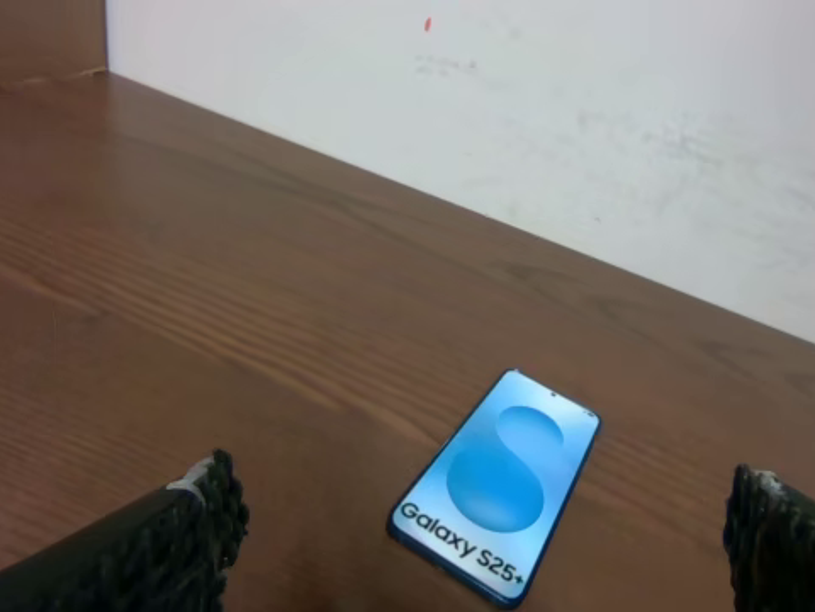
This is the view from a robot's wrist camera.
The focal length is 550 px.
| the phone real width | 0.074 metres |
| the phone distance to camera | 0.281 metres |
